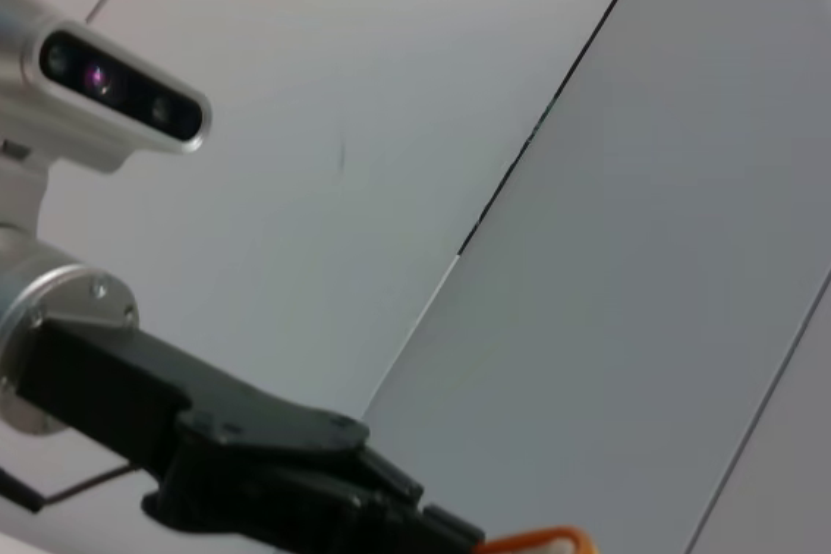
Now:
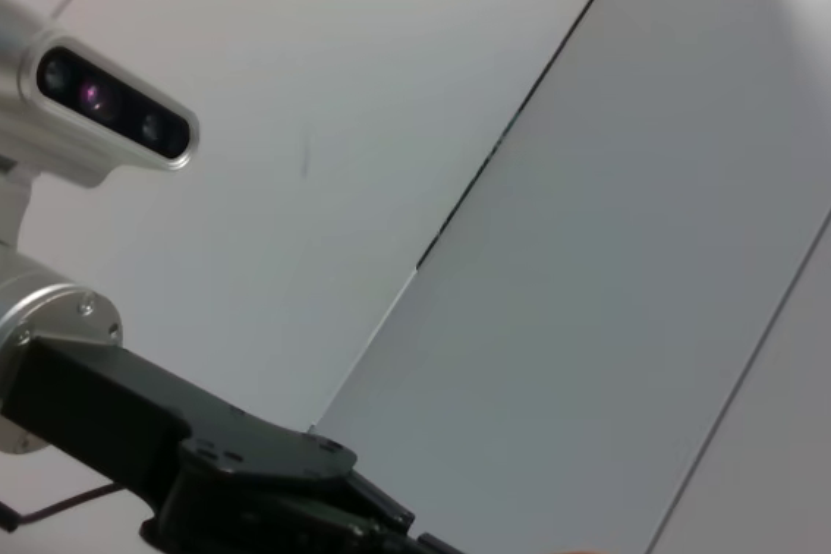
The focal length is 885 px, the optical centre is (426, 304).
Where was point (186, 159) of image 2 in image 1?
[200, 141]
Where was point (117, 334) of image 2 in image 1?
[133, 316]
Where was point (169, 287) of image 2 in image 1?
[208, 286]
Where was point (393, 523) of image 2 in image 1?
[400, 496]
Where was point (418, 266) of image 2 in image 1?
[460, 252]
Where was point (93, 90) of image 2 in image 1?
[98, 73]
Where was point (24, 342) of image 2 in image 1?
[37, 323]
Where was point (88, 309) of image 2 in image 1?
[101, 291]
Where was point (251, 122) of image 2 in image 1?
[283, 119]
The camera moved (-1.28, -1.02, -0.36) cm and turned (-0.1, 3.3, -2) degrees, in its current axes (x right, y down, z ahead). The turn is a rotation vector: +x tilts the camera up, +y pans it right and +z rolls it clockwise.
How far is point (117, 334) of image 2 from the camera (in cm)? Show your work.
In image 1: (133, 316)
Lens distortion: small
Without the rotation = (133, 316) rotated by (0.1, -3.3, 2) degrees = (75, 303)
Disparity in x = 75 - 117 = -42 px
Pixels from centre = 75 - 426 = -351 px
Depth = (focal length * move right - pixels from centre * move ahead) / disparity = (885 * (-1.28) - (-351) * (-0.36)) / (-42) = (-1132.8 - 126.36) / (-42) = -1259.16 / (-42) = 30.0 cm
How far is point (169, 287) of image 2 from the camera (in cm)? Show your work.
In image 1: (208, 286)
Lens distortion: small
Without the rotation = (208, 286) rotated by (0.1, -3.3, 2) degrees = (154, 276)
Disparity in x = 154 - 169 = -15 px
Pixels from centre = 154 - 426 = -272 px
Depth = (focal length * move right - pixels from centre * move ahead) / disparity = (885 * (-1.28) - (-272) * (-0.36)) / (-15) = (-1132.8 - 97.92) / (-15) = -1230.72 / (-15) = 82.0 cm
